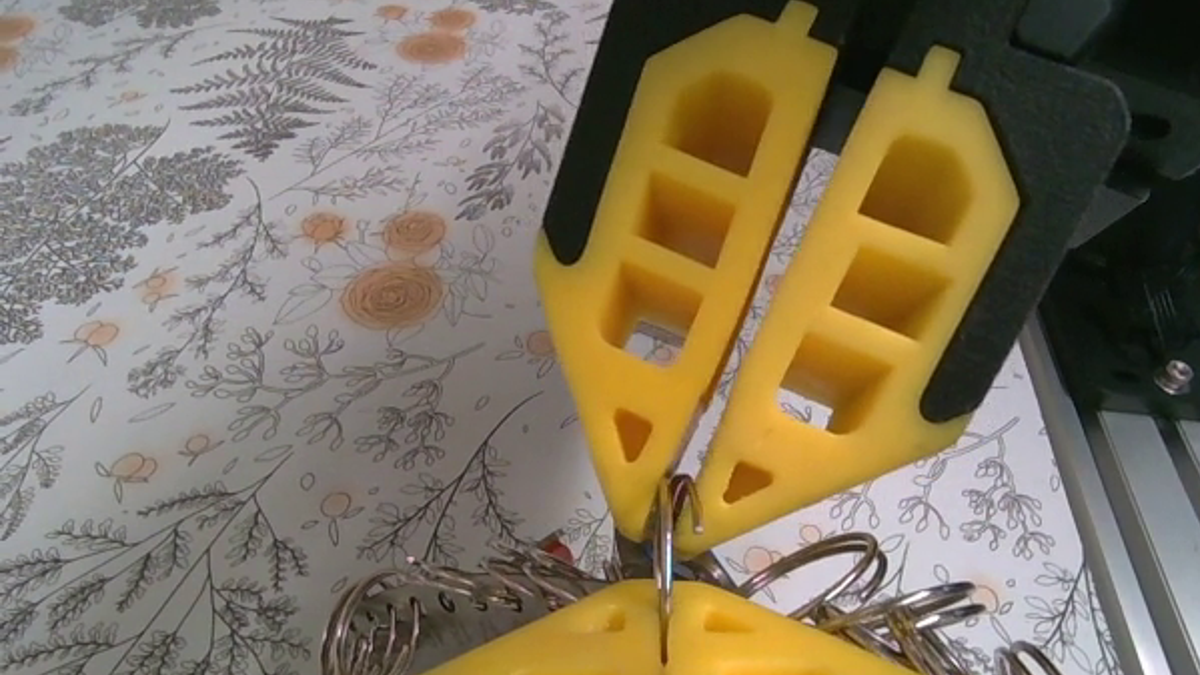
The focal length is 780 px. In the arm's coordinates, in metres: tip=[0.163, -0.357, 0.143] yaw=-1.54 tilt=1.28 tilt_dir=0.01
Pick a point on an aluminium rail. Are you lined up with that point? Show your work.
Aluminium rail: pixel (1182, 513)
Where the gripper would land if lowered straight down: (662, 619)
Offset right in the picture: about 0.188 m
Offset up in the picture: about 0.107 m
Picture right, in the arm's axes = (cos(yaw), sin(yaw)) = (cos(-1.54), sin(-1.54)) = (0.031, -1.000)
Picture up, in the arm's axes = (-sin(yaw), cos(yaw)) = (1.000, 0.031)
Move = offset right * picture right + offset up * picture up = 0.188 * (0.031, -1.000) + 0.107 * (1.000, 0.031) = (0.113, -0.185) m
New position = tip + move = (0.163, -0.357) + (0.113, -0.185) = (0.276, -0.542) m
Distance to move = sqrt(0.113^2 + (-0.185)^2) = 0.217 m
Lined up (within 0.02 m)? 0.217 >= 0.02, so no
